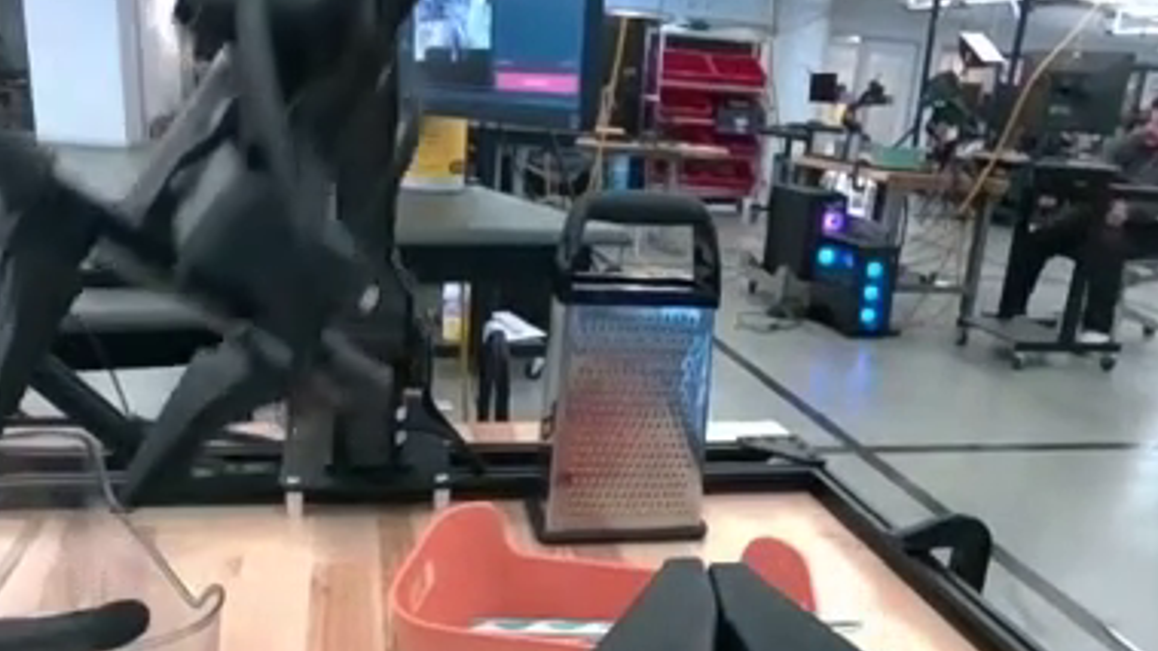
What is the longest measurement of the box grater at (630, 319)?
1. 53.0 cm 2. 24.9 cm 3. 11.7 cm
2. 24.9 cm
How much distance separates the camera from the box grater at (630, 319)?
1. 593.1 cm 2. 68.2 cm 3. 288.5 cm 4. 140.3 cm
2. 68.2 cm
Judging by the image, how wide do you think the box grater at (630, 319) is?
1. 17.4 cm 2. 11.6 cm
2. 11.6 cm
